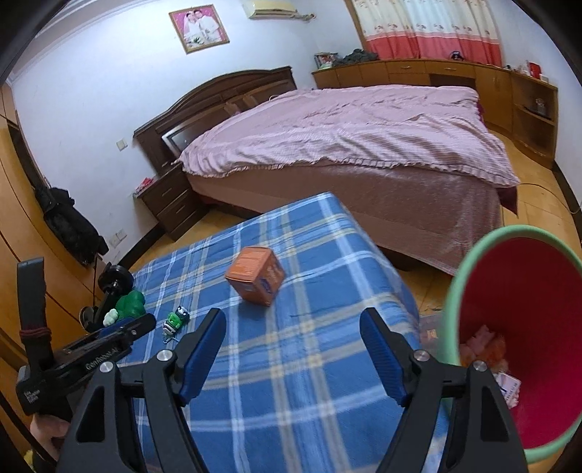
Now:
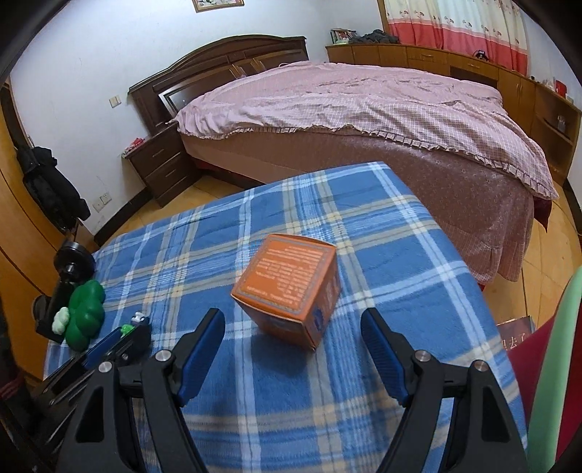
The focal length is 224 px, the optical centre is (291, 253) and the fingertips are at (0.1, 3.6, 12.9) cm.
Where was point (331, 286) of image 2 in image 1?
[273, 269]
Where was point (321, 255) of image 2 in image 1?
[263, 254]
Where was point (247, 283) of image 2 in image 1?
[232, 270]
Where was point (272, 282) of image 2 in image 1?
[243, 268]
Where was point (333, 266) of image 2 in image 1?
[272, 258]
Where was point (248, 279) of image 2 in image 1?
[233, 268]
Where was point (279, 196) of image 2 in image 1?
[257, 226]
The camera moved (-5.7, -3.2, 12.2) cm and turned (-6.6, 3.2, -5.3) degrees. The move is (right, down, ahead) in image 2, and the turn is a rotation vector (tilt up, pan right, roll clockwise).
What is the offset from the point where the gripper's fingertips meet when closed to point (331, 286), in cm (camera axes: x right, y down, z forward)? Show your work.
Same point in image 1: (273, 269)
Lens distortion: small
Corrected for the turn = (273, 269) rotated by (6.6, -3.2, 5.3) degrees = (260, 241)
Disparity in x = 260 - 331 = -71 px
Pixels from centre = 260 - 291 = -31 px
Depth = (focal length * move right - pixels from centre * move ahead) / disparity = (224 * (-5.7) - (-31) * 12.2) / (-71) = (-1276.8 - (-378.2)) / (-71) = -898.6 / (-71) = 12.7 cm
Right of the camera = (x - centre x) * depth / focal length = (331 - 291) * 12.7 / 224 = 2.3 cm
Down from the camera = (y - centre y) * depth / focal length = (286 - 253) * 12.7 / 224 = 1.9 cm
From the fingertips = (right, down, depth) - fingertips = (2.3, 1.9, 12.7) - (0.1, 3.6, 12.9) = (2.2, -1.7, -0.2) cm
Between the fingers? maybe
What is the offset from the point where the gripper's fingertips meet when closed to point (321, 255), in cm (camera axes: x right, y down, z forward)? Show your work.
Same point in image 1: (263, 254)
Lens distortion: small
Corrected for the turn = (263, 254) rotated by (6.6, -3.2, 5.3) degrees = (251, 225)
Disparity in x = 251 - 321 = -70 px
Pixels from centre = 251 - 291 = -40 px
Depth = (focal length * move right - pixels from centre * move ahead) / disparity = (224 * (-5.7) - (-40) * 12.2) / (-70) = (-1276.8 - (-488)) / (-70) = -788.8 / (-70) = 11.3 cm
Right of the camera = (x - centre x) * depth / focal length = (321 - 291) * 11.3 / 224 = 1.5 cm
Down from the camera = (y - centre y) * depth / focal length = (255 - 253) * 11.3 / 224 = 0.1 cm
From the fingertips = (right, down, depth) - fingertips = (1.5, 0.1, 11.3) - (0.1, 3.6, 12.9) = (1.4, -3.5, -1.6) cm
Between the fingers? no
